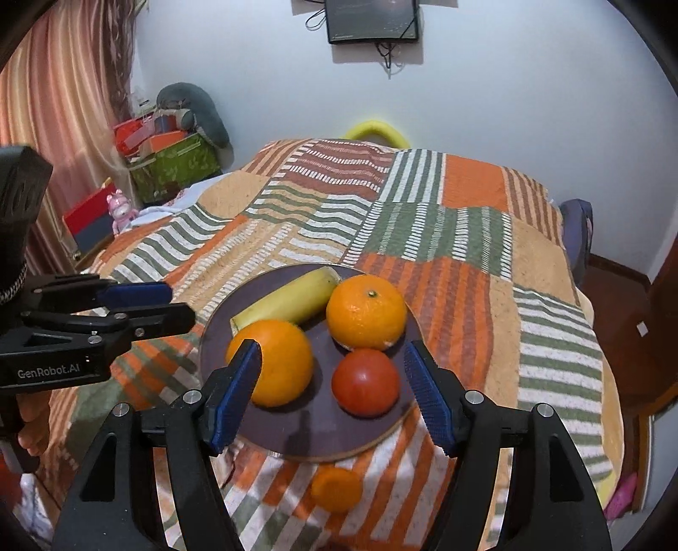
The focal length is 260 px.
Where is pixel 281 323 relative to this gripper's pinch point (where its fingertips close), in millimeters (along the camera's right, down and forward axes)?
(-36, -6, 51)

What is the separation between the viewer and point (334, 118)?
111.4 cm

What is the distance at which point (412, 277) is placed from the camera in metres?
0.28

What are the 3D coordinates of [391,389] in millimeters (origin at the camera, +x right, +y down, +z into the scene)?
(41, 74, 165)

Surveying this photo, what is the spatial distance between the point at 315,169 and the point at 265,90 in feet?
3.50

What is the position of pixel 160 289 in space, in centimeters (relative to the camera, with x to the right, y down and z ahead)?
(-12.2, 0.6, 15.9)

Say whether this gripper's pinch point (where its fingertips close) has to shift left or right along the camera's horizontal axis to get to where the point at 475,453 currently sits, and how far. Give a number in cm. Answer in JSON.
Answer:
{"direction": "right", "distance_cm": 3.6}

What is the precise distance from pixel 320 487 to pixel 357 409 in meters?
0.06

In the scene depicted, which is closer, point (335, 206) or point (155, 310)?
point (155, 310)

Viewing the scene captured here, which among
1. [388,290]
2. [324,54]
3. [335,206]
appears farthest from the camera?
[324,54]

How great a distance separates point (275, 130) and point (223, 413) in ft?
4.88

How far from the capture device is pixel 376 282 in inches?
8.25

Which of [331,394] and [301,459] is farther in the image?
[331,394]

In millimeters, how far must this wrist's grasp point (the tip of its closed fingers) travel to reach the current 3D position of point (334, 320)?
75

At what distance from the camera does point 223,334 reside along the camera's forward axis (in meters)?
0.22

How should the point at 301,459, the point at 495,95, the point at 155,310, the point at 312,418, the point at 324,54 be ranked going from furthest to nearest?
the point at 324,54, the point at 495,95, the point at 312,418, the point at 301,459, the point at 155,310

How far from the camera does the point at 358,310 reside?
195 millimetres

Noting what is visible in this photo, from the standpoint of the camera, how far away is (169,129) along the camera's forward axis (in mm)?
1106

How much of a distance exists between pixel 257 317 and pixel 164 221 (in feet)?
1.11

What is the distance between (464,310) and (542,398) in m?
0.12

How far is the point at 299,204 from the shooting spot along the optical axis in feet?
1.32

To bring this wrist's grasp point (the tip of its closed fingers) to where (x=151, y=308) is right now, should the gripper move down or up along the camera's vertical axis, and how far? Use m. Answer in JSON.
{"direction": "up", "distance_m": 0.022}

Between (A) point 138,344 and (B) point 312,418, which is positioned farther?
(A) point 138,344

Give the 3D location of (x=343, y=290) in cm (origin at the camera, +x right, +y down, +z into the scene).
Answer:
(0.9, 0.8, 20.8)

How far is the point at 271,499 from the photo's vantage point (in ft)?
0.44

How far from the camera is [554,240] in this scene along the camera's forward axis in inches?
12.11

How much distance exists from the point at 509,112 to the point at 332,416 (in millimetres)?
1293
